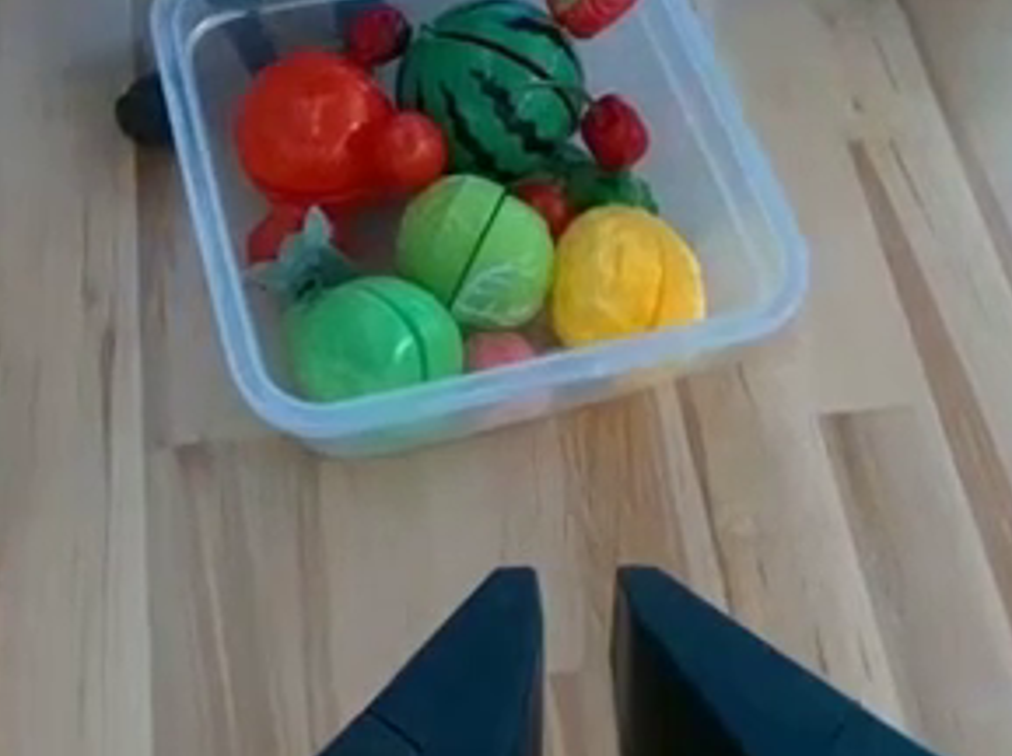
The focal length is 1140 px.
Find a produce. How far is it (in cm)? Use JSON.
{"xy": [628, 274], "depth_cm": 37.5}
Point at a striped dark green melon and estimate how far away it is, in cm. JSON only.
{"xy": [488, 68], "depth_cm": 37.9}
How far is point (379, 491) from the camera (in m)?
0.380
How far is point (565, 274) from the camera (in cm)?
38.0
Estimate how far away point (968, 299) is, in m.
0.435
